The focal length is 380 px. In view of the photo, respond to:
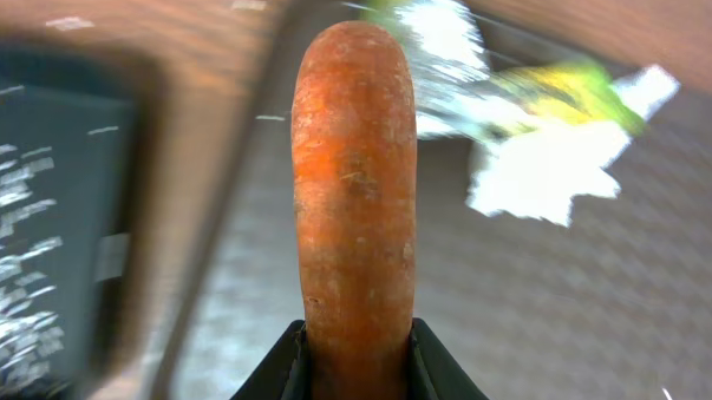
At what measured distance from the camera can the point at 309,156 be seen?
8.0cm

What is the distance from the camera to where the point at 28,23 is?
21.6 centimetres

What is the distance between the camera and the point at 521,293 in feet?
0.762

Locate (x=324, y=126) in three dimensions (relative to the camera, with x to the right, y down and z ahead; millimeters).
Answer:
(-6, -15, 78)

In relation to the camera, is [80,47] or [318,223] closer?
[318,223]

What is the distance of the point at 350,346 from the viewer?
0.076 metres

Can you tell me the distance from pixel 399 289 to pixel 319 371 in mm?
24

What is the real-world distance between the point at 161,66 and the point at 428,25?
0.156 m

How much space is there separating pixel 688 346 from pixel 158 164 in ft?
1.121

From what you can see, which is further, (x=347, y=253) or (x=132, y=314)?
(x=132, y=314)

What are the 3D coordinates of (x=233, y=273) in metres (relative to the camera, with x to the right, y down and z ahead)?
(-0.070, 0.042, 0.216)

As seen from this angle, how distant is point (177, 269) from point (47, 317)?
2.84 inches

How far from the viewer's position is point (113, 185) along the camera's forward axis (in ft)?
0.693

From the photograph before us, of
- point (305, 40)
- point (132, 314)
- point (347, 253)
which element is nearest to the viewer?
point (347, 253)

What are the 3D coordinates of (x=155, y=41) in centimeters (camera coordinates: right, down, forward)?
(-11.7, -9.3, 22.2)

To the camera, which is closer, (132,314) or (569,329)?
(132,314)

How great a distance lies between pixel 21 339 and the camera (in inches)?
7.87

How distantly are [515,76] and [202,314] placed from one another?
228 mm

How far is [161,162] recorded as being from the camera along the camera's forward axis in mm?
216

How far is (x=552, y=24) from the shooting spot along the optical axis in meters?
0.249

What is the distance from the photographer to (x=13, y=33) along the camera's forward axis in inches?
8.44

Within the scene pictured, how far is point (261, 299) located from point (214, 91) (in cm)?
12.3

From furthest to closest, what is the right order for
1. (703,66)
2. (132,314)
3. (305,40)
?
(703,66) → (305,40) → (132,314)
